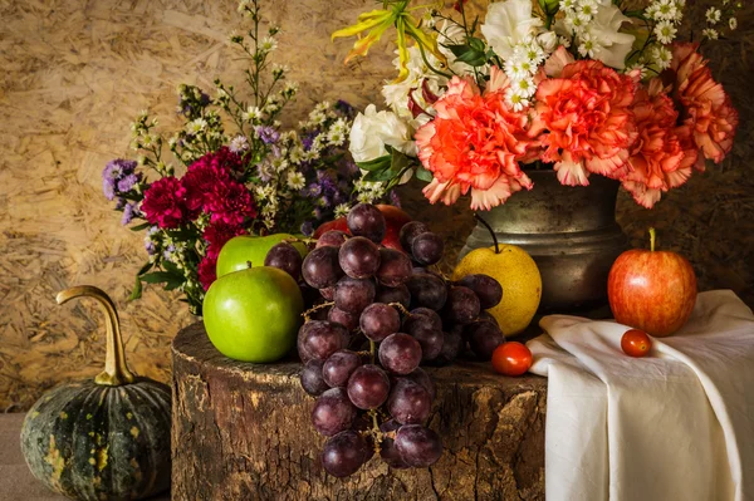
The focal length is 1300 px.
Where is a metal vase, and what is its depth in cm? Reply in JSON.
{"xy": [561, 237], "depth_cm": 117.3}
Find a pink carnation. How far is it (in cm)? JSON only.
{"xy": [476, 145], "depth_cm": 107.6}
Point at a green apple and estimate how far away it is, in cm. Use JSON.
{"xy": [254, 314], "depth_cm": 102.8}
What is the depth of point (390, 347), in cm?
96.3
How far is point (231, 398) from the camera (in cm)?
105.2
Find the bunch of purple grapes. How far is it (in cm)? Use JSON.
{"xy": [386, 339], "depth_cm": 97.1}
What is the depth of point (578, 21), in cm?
109.3
